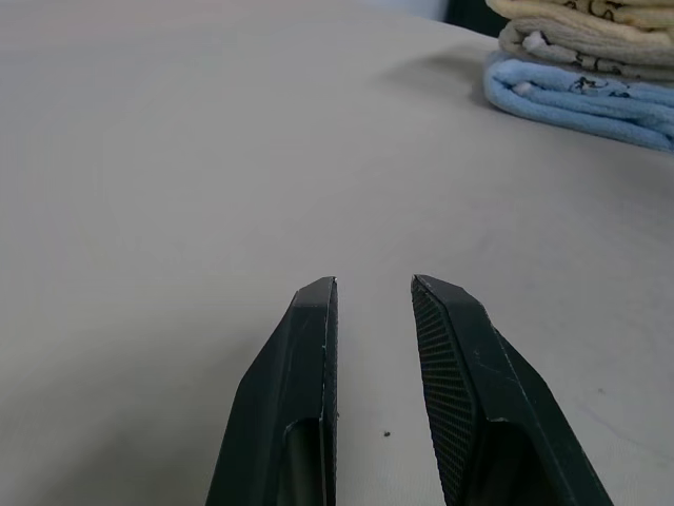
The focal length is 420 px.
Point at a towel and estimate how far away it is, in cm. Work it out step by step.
Pixel: (607, 108)
Edge pixels: (575, 129), (587, 75)
Size in the image = sqrt((587 - 575)**2 + (129 - 75)**2) = 55 px
Physical size ~ 4.6 cm
Distance = focal length * physical size / size in the image = 420 * 4.6 / 55 = 35.1 cm
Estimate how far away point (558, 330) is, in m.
0.165
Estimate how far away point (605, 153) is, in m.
0.316
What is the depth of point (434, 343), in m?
0.079
